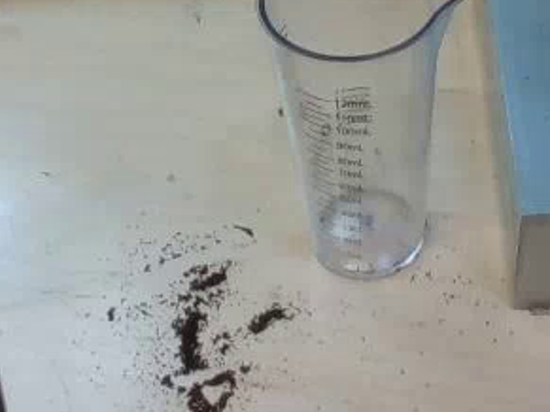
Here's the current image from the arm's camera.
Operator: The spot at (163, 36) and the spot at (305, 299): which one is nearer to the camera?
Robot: spot at (305, 299)
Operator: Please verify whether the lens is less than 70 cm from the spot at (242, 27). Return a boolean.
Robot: true
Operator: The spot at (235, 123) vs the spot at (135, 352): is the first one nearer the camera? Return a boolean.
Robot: false
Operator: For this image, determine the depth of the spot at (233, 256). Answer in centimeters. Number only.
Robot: 40.9
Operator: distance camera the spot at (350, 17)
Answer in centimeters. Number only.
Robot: 35.9
